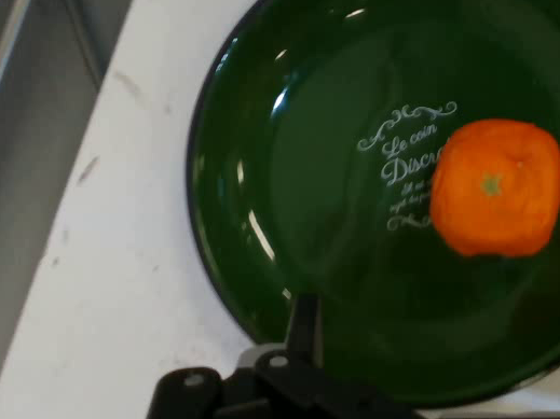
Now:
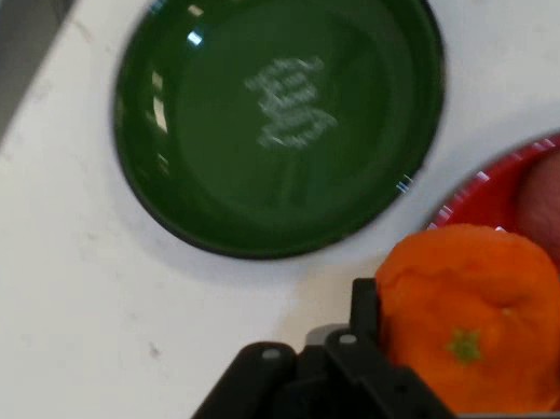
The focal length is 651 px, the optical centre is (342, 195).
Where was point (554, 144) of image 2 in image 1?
out of view
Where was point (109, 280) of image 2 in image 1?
hidden
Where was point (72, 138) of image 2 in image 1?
[136, 221]
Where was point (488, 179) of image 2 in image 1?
out of view
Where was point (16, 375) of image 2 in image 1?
out of view
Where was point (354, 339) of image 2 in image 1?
on the gripper
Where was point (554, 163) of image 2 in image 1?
out of view
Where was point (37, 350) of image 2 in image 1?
out of view
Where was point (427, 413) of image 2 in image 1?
on the gripper
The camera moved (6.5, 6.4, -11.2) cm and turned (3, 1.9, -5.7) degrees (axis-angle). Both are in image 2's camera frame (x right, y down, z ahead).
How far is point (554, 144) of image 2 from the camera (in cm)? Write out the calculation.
In image 1: out of view, so can't triangulate
Depth ≈ 36.9 cm
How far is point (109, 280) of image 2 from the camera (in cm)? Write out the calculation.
In image 1: hidden, so can't triangulate
Depth ≈ 45.3 cm
